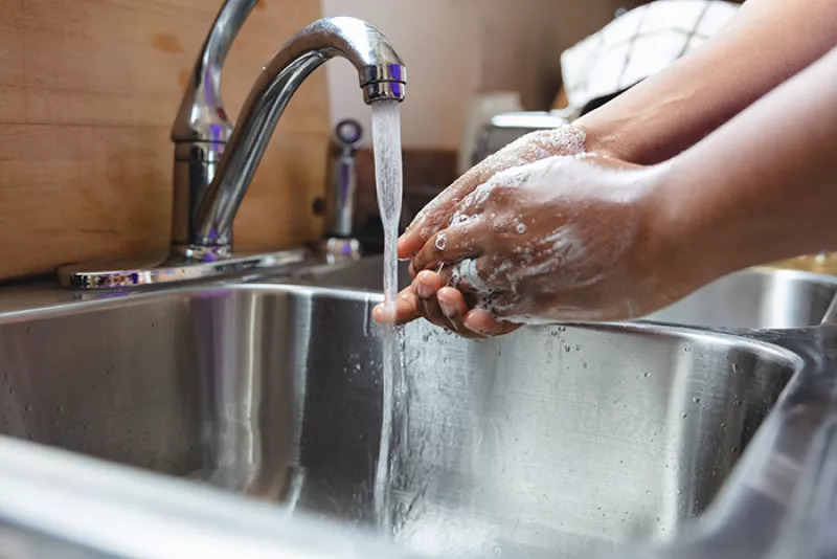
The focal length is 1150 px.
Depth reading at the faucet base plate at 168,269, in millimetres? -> 911
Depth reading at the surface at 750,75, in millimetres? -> 738
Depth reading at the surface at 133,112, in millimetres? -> 966
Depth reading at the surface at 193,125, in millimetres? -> 940
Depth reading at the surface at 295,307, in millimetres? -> 935
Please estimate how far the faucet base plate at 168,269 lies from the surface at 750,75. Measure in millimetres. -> 463
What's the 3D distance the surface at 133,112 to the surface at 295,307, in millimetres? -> 217
